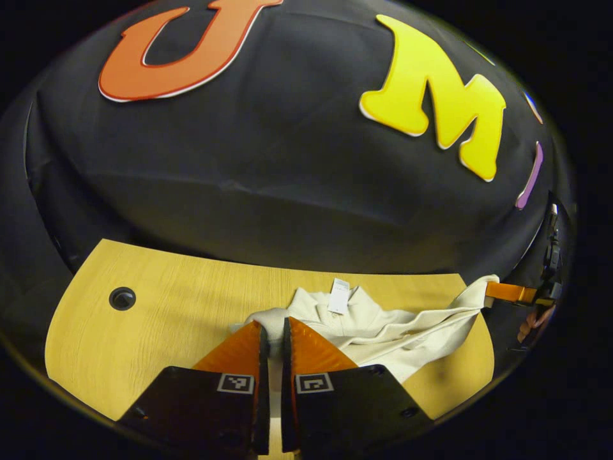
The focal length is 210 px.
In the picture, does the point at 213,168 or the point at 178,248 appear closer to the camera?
the point at 213,168

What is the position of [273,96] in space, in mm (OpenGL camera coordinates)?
(-35, 199, -210)

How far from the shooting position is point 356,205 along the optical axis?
0.33m

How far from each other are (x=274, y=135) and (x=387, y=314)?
1.389 feet

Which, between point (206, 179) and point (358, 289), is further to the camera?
point (358, 289)

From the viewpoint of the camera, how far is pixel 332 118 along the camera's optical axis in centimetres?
23.6

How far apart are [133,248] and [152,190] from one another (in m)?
0.17

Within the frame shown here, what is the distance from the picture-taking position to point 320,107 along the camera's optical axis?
22.5 cm

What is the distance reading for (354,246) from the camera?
391 millimetres

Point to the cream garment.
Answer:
[383,329]

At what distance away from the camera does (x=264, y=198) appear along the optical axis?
0.985 feet

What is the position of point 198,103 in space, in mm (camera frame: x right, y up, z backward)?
(-137, 198, -196)

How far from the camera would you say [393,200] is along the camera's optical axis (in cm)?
32.8

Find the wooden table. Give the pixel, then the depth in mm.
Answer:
(159, 312), 236 mm

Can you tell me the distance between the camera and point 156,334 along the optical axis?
204 mm

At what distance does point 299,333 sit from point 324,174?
0.24 m

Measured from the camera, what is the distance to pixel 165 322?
0.743 feet

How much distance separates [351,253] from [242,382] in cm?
36.7
